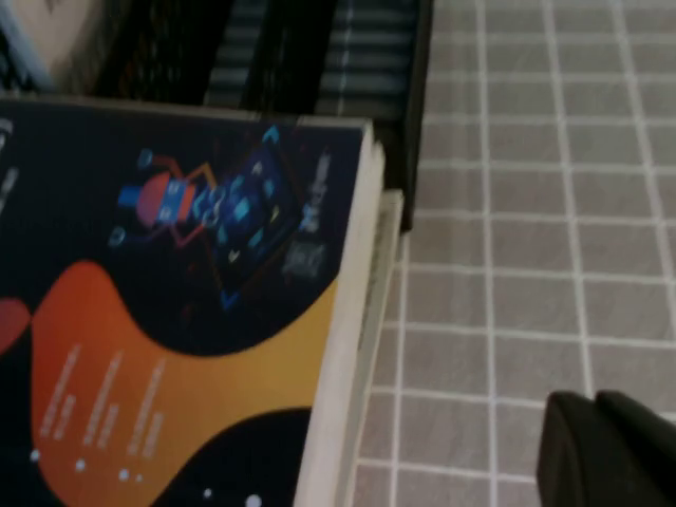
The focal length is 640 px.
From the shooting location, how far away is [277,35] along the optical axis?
1.220ft

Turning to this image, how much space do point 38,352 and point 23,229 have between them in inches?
2.18

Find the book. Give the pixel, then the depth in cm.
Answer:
(181,297), 24.1 cm

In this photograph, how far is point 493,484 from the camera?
322mm

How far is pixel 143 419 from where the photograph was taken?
22.2 centimetres

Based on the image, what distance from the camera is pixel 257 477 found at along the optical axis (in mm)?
210

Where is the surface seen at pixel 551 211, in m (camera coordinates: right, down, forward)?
(0.131, -0.034, 0.393)

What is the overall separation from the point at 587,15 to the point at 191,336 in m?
0.397

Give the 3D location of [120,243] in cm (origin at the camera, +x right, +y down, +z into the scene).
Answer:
(-8.5, -0.9, 25.4)

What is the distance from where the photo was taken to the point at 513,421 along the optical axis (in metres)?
0.334

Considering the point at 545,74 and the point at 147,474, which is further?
the point at 545,74

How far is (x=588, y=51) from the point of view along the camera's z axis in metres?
0.455

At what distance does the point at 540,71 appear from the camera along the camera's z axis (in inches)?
17.72

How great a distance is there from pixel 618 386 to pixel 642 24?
27.7 centimetres

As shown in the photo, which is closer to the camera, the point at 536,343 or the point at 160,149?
the point at 160,149

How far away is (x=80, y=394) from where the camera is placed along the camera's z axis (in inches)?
8.99

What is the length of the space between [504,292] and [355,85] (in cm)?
18.8

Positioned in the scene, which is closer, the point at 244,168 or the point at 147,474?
the point at 147,474
